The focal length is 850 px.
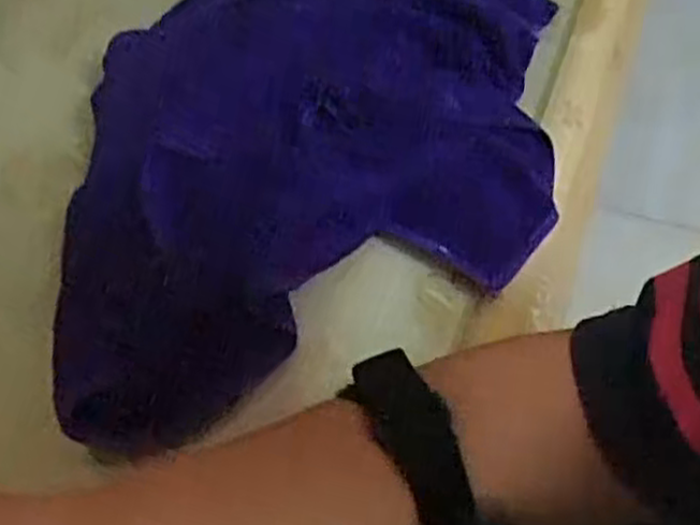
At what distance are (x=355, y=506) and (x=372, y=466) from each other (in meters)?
0.014

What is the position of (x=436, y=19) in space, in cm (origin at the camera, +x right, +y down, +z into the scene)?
(4.5, -12.6, 44.2)

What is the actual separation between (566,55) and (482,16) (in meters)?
0.054

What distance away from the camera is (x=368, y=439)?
0.301 metres

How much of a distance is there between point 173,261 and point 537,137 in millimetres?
193

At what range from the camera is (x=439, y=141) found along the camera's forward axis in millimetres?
418

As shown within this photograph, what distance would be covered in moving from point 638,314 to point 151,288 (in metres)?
0.212

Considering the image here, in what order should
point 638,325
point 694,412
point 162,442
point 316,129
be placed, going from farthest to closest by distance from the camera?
point 316,129 > point 162,442 > point 638,325 > point 694,412

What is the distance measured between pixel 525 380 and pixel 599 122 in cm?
20.6

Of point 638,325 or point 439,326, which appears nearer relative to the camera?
point 638,325

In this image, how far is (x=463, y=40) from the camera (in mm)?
443

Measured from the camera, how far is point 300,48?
430mm

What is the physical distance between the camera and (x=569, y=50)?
0.474 m

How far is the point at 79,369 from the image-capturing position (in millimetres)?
376

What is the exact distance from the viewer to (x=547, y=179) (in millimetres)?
426

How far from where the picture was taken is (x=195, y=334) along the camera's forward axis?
15.15 inches

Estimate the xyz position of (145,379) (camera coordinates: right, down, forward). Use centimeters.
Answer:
(-9.0, 5.2, 37.7)

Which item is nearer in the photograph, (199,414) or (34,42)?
(199,414)

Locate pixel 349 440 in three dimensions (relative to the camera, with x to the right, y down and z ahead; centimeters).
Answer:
(0.0, 6.3, 30.2)

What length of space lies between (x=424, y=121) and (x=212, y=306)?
13.6 cm

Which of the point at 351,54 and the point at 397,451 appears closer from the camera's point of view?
the point at 397,451

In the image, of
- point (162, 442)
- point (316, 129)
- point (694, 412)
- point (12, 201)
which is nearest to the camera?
point (694, 412)

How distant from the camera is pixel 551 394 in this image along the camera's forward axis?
0.303 m
